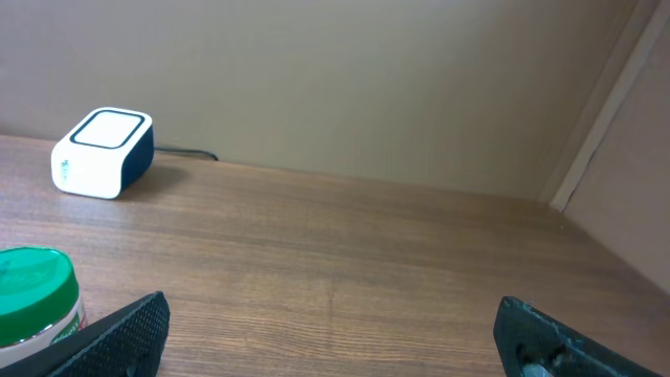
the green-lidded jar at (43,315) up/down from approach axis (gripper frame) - Down: 8 centimetres.
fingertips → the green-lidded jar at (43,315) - 21 centimetres.
